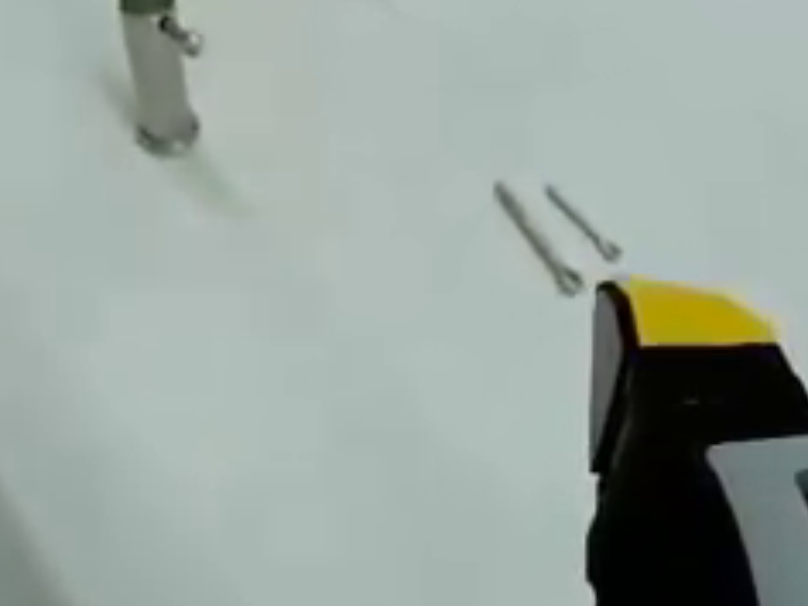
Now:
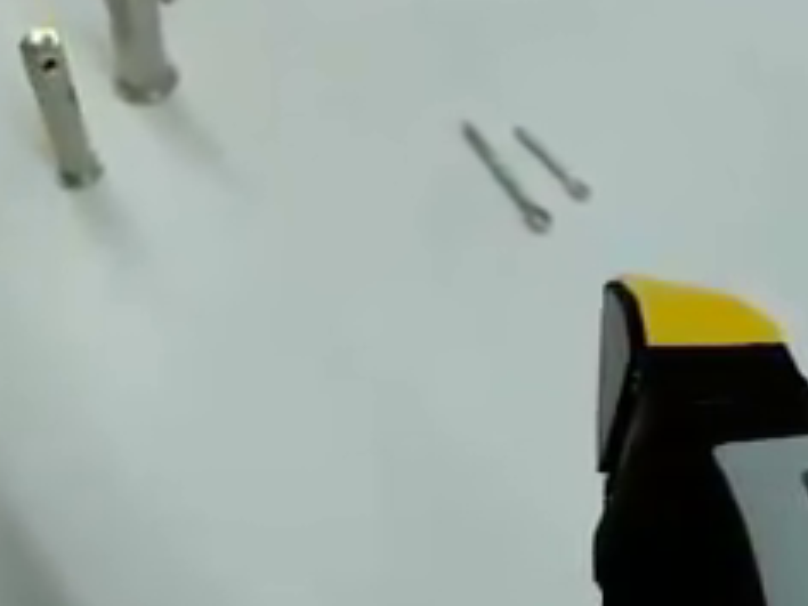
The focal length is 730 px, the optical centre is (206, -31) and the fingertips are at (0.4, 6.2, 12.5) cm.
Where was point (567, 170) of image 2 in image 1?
[600, 233]
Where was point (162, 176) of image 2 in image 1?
[183, 221]
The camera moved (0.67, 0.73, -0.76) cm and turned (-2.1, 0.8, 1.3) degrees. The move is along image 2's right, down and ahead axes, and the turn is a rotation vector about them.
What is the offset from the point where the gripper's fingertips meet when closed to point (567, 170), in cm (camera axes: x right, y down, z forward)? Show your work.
Match in image 1: (600, 233)
Lens distortion: too large to triangulate
Estimated depth ≈ 23.0 cm
Right of the camera ≈ 12.8 cm
Down from the camera ≈ 7.2 cm
From the fingertips = (right, down, depth) - fingertips = (12.8, 7.2, 23.0) - (0.4, 6.2, 12.5) = (12.4, 1.0, 10.5) cm
Between the fingers? no
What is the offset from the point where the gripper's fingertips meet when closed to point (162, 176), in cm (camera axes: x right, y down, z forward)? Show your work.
Match in image 1: (183, 221)
Lens distortion: too large to triangulate
Estimated depth ≈ 25.0 cm
Right of the camera ≈ -1.5 cm
Down from the camera ≈ 7.3 cm
From the fingertips = (right, down, depth) - fingertips = (-1.5, 7.3, 25.0) - (0.4, 6.2, 12.5) = (-1.9, 1.1, 12.5) cm
Between the fingers? no
